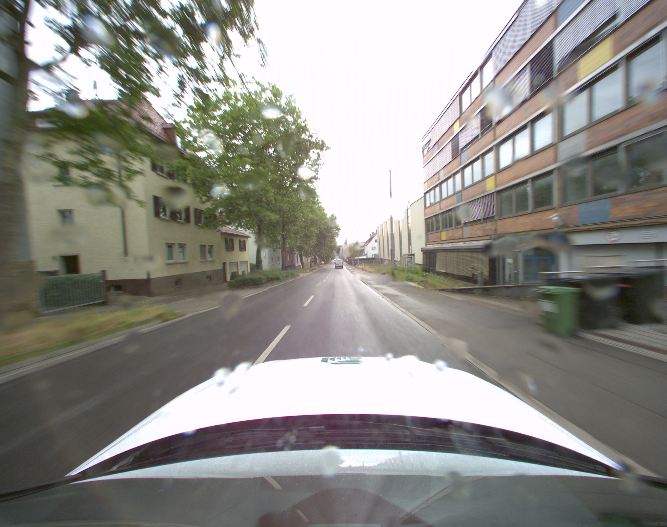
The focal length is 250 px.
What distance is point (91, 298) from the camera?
12106mm

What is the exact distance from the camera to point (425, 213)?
32625 mm

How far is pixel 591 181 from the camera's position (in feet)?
37.5

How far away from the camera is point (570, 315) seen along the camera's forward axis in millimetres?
4748

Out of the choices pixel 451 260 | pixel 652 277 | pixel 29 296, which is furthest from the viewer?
pixel 451 260

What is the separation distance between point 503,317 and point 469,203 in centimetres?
1838

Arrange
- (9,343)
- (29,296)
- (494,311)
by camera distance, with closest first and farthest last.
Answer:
1. (9,343)
2. (494,311)
3. (29,296)

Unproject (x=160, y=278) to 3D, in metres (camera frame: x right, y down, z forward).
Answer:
(-11.45, 1.04, 16.12)

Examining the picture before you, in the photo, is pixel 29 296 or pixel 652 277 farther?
pixel 29 296

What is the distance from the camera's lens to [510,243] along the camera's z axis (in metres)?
16.7

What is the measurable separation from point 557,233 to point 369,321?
13.1 meters

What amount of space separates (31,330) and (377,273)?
26.4 metres

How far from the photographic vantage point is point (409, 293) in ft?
38.0

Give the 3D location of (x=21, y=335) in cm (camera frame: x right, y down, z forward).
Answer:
(-568, 130, 448)

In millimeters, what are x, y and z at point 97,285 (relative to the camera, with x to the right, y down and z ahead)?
(-11692, 1124, 12150)

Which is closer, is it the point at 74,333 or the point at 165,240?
the point at 74,333

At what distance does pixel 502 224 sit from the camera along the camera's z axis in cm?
1767

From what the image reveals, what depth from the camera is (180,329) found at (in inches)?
238

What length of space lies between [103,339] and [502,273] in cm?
2121

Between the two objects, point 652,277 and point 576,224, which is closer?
point 652,277

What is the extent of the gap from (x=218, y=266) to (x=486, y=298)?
2218 cm

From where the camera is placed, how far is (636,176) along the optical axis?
13.0 meters

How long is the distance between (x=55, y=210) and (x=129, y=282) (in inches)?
238
